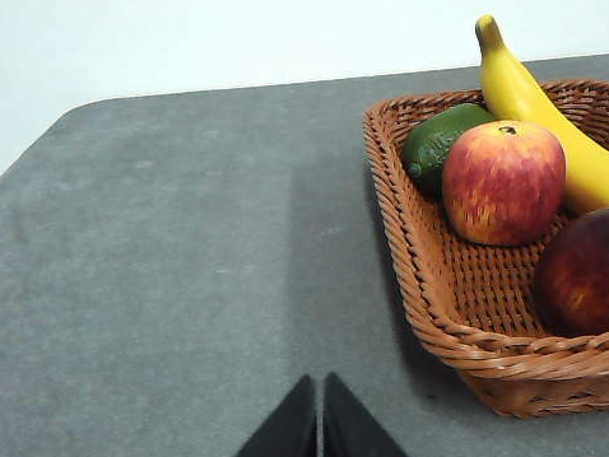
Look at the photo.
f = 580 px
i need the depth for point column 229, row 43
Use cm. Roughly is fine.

It's roughly 68 centimetres from the lens.

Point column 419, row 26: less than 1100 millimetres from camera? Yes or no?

Yes

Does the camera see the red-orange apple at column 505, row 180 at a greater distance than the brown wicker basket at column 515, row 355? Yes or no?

Yes

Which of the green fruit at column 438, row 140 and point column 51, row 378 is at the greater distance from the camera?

The green fruit at column 438, row 140 is the farther one.

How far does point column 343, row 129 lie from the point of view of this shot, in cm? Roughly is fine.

Somewhere near 57 centimetres.

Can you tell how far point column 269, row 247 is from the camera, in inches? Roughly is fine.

Depth: 15 inches.

